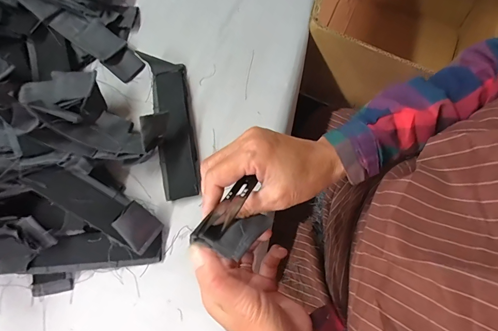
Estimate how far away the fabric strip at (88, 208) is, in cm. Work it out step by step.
Edges: (40, 170), (155, 240)
Physical size ≈ 16.2 cm
Apparent size = sqrt((155 - 40)^2 + (240 - 170)^2) = 135 px
Focal length ≈ 320 px
Depth = focal length * physical size / apparent size = 320 * 16.2 / 135 = 38.4 cm
